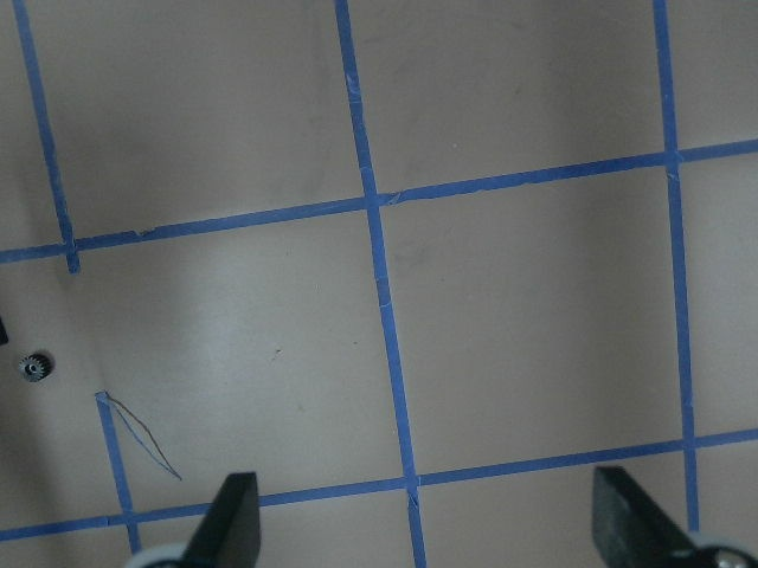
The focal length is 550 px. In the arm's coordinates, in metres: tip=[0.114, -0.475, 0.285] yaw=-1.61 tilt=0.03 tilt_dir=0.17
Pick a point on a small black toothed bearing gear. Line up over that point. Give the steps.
Small black toothed bearing gear: at (36, 367)
Spot straight below the gripper: (399, 325)
Offset right in the image ≈ -0.298 m
Offset up in the image ≈ -0.026 m
Image right, in the arm's axes = (cos(yaw), sin(yaw)) = (cos(-1.61), sin(-1.61)) = (-0.039, -0.999)
Image up, in the arm's axes = (-sin(yaw), cos(yaw)) = (0.999, -0.039)
Move = offset right × image right + offset up × image up = -0.298 × (-0.039, -0.999) + (-0.026) × (0.999, -0.039) = (-0.014, 0.299) m
Target = tip + move = (0.114, -0.475) + (-0.014, 0.299) = (0.100, -0.176) m
Distance to move = √((-0.014)² + 0.299²) = 0.299 m
Lined up to begin with (within 0.02 m)? 0.299 ≥ 0.02, so no
